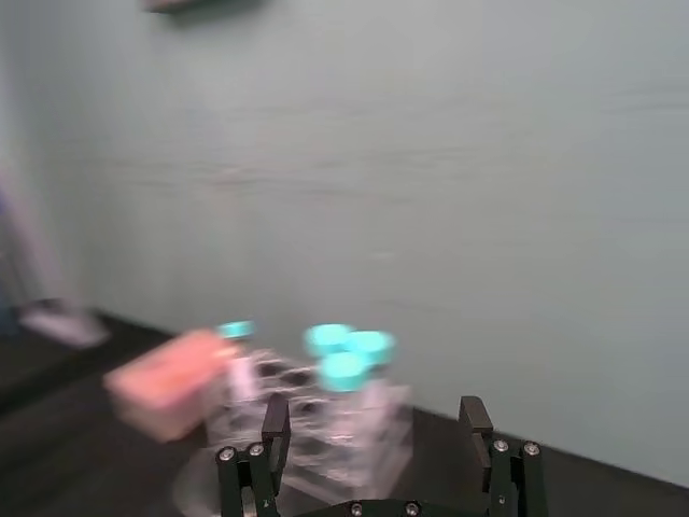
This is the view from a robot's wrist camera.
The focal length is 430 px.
Is the distance from the camera to the spot at (241, 78) smaller than the distance from the camera to the spot at (259, 385)?
No.
Is the spot at (150, 135) more distant from the camera than 2000 mm?
No.
Which one is less deep in the scene, the spot at (177, 198) or the spot at (261, 470)?
The spot at (261, 470).
what depth is the spot at (439, 379) at
Approximately 755 mm.
Find the depth of the spot at (200, 102).
Approximately 813 mm.
